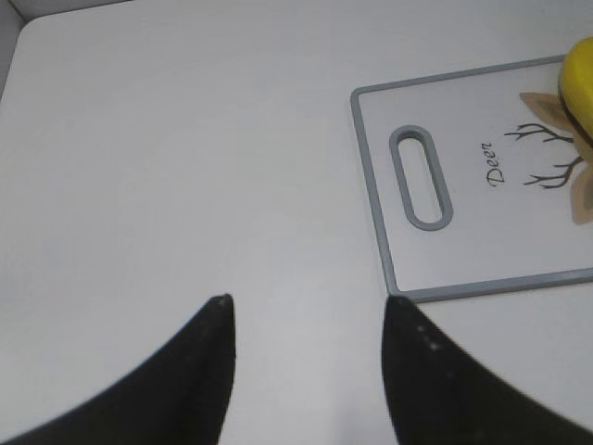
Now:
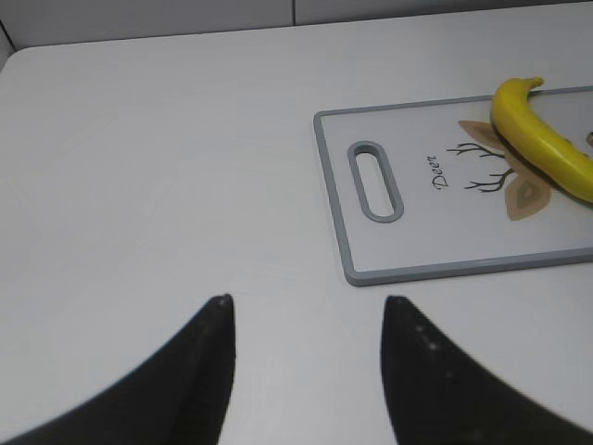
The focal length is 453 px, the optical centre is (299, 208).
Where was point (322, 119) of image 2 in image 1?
[361, 97]
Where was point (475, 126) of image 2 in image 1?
[540, 100]
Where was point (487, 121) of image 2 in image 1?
[554, 93]
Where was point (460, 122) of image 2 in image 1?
[521, 96]
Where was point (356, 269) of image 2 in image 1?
[399, 287]
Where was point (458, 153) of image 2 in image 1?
[518, 137]
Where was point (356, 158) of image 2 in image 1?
[398, 147]
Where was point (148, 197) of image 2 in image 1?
[179, 201]
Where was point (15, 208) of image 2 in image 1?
[48, 216]
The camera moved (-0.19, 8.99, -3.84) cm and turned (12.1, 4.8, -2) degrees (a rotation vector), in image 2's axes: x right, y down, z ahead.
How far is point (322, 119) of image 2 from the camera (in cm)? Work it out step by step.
Same point in image 1: (361, 97)
Lens distortion: small
Without the rotation = (361, 97) rotated by (-12.1, -4.8, 2) degrees = (323, 197)
Shift in y = 197 - 119 = 78 px
Pixels from centre = 197 - 208 = -11 px
Depth = (focal length * move down - pixels from centre * move ahead) / shift = (453 * 8.99 - (-11) * (-3.84)) / 78 = (4072.47 - 42.24) / 78 = 4030.23 / 78 = 51.7 cm
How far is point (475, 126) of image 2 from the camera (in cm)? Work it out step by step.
Same point in image 1: (540, 100)
Lens distortion: small
Without the rotation = (540, 100) rotated by (-12.1, -4.8, 2) degrees = (490, 207)
Shift in y = 207 - 126 = 81 px
Pixels from centre = 207 - 208 = -1 px
Depth = (focal length * move down - pixels from centre * move ahead) / shift = (453 * 8.99 - (-1) * (-3.84)) / 81 = (4072.47 - 3.84) / 81 = 4068.63 / 81 = 50.2 cm
